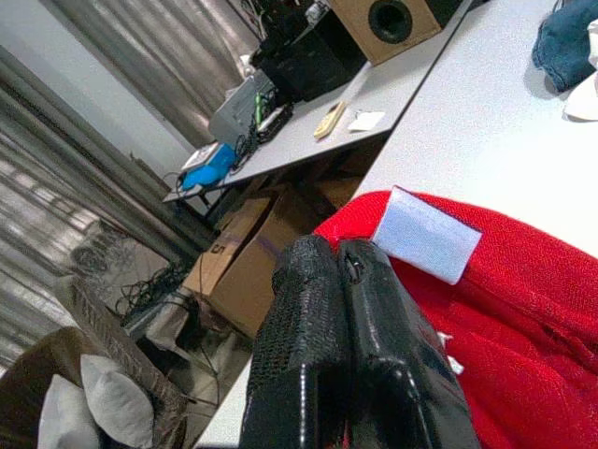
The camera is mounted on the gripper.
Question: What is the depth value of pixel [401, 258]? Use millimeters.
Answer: 98 mm

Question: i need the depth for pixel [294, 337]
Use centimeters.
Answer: 6.0 cm

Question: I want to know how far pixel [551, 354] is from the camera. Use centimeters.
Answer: 10.6 cm

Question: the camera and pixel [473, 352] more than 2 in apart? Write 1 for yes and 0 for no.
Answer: 1

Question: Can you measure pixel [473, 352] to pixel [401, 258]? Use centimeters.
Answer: 3.2 cm

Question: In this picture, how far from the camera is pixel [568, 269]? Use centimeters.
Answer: 11.0 cm

